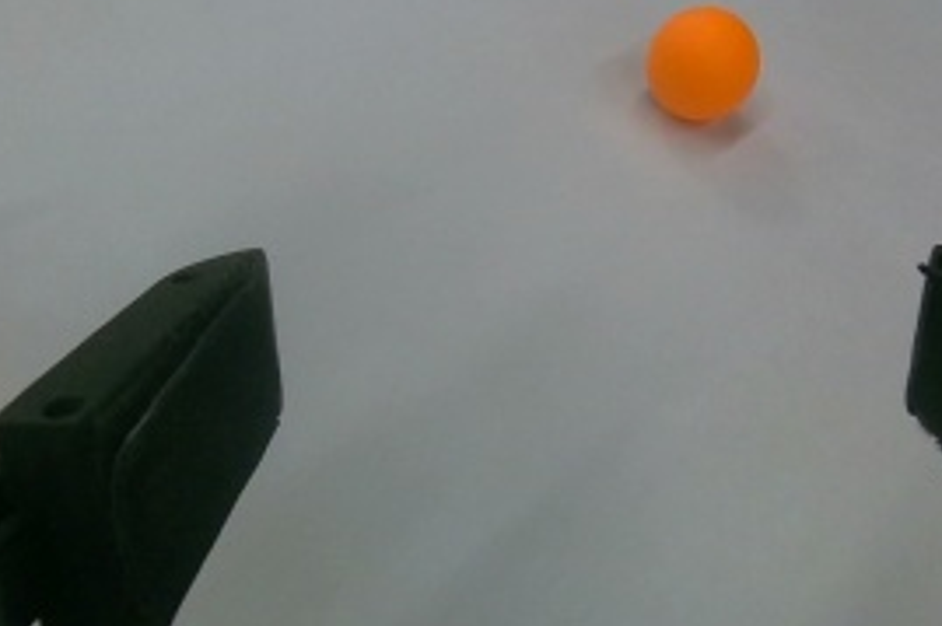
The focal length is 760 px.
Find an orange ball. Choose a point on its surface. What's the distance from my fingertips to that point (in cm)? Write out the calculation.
Where the fingertips would meet: at (583, 288), depth ≈ 11.4 cm
Orange ball: at (705, 54), depth ≈ 25.7 cm
Forward = object depth - fingertip depth = 25.7 - 11.4 = 14.3 cm
Right of the fingertips ≈ 5.4 cm
Down from the fingertips ≈ -7.0 cm
Distance = √(forward² + right² + down²) = √(14.3² + 5.4² + (-7.0)²) = 16.8 cm
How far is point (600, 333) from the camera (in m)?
0.22
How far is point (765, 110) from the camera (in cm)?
29.4
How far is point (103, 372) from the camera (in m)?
0.07
